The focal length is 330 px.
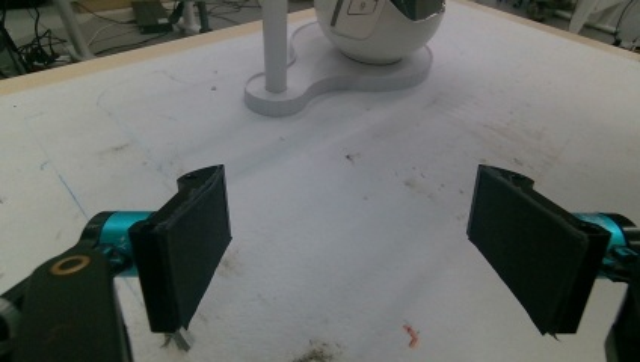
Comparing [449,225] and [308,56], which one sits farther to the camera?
[308,56]

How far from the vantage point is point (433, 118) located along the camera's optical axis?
0.315 m

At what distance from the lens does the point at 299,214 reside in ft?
0.710

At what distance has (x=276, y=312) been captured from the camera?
169 millimetres

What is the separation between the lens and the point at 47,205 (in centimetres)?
20.5

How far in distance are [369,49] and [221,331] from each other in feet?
0.916

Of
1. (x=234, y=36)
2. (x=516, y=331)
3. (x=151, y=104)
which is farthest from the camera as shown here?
(x=234, y=36)

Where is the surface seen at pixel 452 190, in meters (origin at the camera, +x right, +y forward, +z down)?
(0.099, 0.245, 0.007)

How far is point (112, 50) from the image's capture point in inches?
64.54

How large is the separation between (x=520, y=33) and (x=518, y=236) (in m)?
0.566

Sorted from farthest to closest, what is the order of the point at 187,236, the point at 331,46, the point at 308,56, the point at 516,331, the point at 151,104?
the point at 331,46
the point at 308,56
the point at 151,104
the point at 516,331
the point at 187,236

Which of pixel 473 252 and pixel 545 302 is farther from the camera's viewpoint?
pixel 473 252

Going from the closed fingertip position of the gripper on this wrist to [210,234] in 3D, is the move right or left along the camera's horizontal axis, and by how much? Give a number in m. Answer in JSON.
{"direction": "left", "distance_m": 0.039}

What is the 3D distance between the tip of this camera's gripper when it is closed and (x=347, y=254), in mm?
93

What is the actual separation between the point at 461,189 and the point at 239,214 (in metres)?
0.163

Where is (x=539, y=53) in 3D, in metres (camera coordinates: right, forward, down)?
(0.313, 0.464, -0.183)

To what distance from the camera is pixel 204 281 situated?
0.275 ft

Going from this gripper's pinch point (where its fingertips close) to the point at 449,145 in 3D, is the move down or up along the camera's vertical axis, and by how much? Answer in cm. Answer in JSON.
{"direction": "up", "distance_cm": 3.9}

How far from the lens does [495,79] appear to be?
1.281 ft

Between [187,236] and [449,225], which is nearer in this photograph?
[187,236]

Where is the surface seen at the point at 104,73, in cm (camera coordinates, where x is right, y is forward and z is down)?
(-21.4, 32.3, -10.8)

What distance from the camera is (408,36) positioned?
1.019ft

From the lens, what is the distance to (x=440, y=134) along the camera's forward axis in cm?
29.6

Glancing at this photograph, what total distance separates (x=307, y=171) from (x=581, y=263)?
7.59 inches

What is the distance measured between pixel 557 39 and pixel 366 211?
511 mm

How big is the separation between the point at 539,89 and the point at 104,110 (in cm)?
45.6

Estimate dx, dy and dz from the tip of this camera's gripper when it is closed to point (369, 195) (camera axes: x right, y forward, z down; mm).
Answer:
(25, 121, 3)
